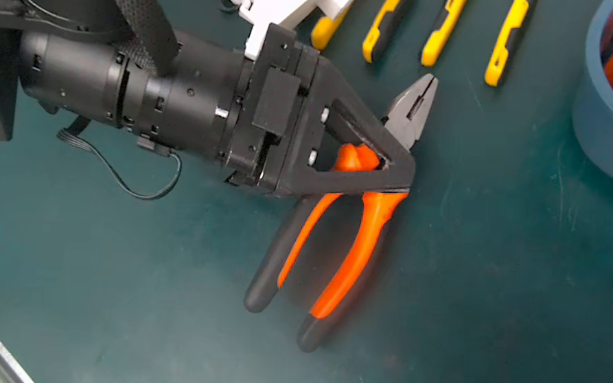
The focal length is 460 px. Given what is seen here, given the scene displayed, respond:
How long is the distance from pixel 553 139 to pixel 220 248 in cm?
21.4

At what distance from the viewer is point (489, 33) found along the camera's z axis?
334 mm

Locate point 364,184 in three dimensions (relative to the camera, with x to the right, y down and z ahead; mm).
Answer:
(28, -3, 241)

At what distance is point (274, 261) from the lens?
0.817 feet

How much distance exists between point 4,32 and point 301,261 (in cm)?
19.3

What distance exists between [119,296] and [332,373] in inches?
5.85

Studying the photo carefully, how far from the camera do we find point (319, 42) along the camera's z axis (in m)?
0.349

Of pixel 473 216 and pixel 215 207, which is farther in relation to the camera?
pixel 215 207

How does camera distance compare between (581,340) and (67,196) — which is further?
(67,196)

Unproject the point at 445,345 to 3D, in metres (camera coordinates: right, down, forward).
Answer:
(0.074, 0.079, 0.259)

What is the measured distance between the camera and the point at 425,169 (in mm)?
301

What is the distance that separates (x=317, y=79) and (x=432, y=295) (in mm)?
133

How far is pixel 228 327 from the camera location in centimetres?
27.9

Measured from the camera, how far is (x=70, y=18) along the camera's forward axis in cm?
17.9

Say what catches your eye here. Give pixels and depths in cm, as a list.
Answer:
- held pliers [371,241]: 26.7 cm
- tabletop [477,375]: 25.1 cm

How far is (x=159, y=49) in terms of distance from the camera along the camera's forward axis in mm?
191

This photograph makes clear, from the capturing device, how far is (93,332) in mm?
291

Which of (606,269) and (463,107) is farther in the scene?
(463,107)
